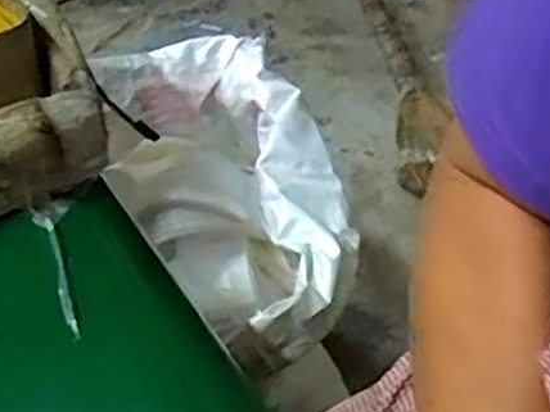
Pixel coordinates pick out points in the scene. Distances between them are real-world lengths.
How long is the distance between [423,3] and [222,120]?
77.6 cm

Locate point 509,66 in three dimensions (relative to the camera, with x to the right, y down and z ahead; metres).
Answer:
(0.087, -0.052, 0.309)

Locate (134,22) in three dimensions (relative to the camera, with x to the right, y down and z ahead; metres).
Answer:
(-0.263, -0.344, 1.488)

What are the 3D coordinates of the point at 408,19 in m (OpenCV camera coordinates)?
(0.234, -0.330, 1.455)

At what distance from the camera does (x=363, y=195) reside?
4.180ft

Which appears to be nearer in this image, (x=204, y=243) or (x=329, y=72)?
(x=204, y=243)

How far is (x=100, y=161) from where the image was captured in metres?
0.407

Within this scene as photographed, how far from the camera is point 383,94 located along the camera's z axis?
137.7 centimetres

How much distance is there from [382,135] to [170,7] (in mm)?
477

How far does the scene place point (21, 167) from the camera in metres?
0.367

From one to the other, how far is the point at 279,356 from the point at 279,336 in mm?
41

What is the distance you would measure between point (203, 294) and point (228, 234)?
0.064 m

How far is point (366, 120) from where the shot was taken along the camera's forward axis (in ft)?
4.434

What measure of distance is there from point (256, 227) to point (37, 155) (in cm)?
40.3

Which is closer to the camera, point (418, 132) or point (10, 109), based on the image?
point (10, 109)

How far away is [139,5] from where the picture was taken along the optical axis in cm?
150.1

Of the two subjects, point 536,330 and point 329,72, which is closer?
point 536,330

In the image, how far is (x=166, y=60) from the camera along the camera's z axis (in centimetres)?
72.7

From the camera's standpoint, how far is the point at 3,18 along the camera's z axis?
38.8 centimetres

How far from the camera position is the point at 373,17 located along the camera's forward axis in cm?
147.8

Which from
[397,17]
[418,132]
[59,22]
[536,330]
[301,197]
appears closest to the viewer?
[536,330]

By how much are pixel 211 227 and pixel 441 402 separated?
1.510 feet

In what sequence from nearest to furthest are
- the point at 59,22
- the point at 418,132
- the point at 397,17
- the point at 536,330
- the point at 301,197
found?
the point at 536,330
the point at 59,22
the point at 301,197
the point at 418,132
the point at 397,17
